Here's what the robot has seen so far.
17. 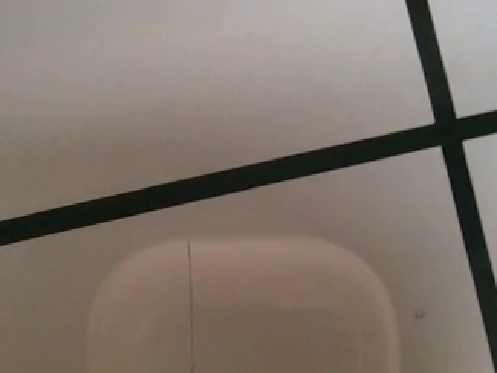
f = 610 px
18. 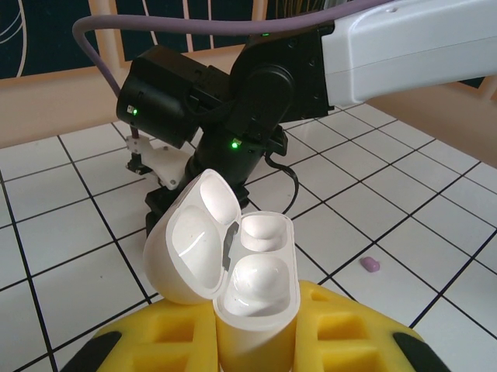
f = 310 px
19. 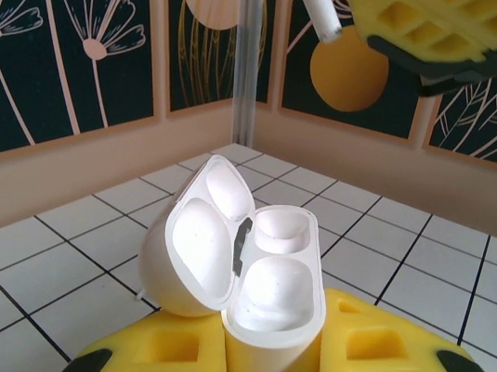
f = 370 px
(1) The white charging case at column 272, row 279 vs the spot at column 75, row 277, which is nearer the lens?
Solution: the white charging case at column 272, row 279
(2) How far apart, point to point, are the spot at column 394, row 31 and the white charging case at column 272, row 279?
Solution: 82 millimeters
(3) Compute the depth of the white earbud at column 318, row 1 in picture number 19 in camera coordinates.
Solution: 89 millimeters
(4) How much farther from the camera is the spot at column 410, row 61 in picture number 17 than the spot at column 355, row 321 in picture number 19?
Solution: 33 millimeters
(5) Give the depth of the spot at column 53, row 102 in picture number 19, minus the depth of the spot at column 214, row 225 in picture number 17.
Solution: 475 millimeters
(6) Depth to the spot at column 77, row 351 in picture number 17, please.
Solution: 95 millimeters
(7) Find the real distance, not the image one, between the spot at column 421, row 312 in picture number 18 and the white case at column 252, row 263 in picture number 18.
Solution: 371 millimeters
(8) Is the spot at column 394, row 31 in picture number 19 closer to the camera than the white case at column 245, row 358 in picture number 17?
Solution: no
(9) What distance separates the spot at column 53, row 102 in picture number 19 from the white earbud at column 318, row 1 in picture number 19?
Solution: 587 millimeters
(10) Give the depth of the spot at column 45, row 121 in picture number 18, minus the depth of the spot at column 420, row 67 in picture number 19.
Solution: 429 millimeters
